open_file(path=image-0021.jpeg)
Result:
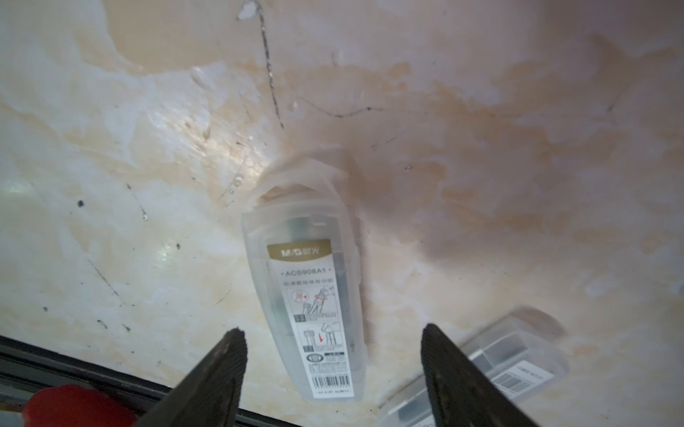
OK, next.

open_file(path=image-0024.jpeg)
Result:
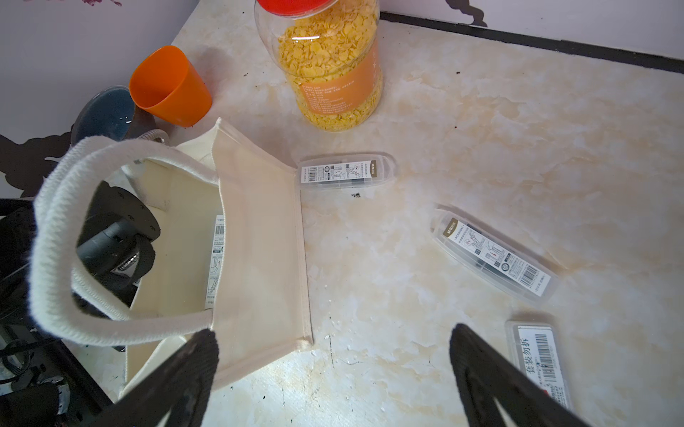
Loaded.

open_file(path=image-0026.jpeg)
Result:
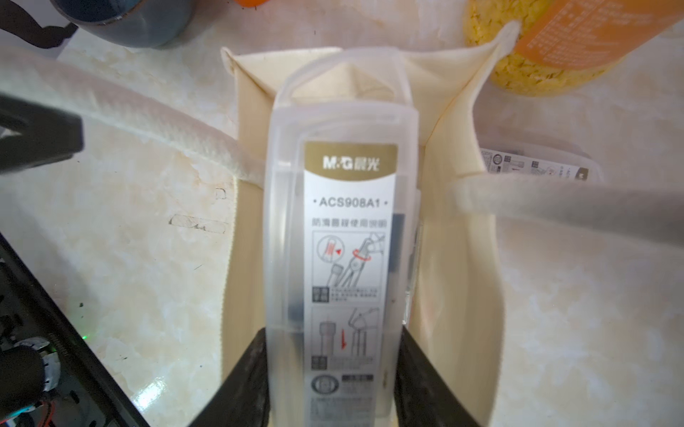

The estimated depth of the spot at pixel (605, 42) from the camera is 6.3 inches.
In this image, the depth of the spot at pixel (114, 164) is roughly 11.4 inches.
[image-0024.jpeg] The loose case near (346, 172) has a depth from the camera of 13.6 inches.
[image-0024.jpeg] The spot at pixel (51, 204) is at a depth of 4.6 inches.
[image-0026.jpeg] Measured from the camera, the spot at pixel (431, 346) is 5.2 inches away.
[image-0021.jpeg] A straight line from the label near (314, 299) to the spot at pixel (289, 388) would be 4.5 inches long.
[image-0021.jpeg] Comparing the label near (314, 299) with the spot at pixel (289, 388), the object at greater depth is the spot at pixel (289, 388).
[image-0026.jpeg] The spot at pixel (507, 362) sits 8.6 inches from the camera.
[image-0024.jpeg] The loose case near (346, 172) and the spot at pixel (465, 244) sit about 6.9 inches from each other.
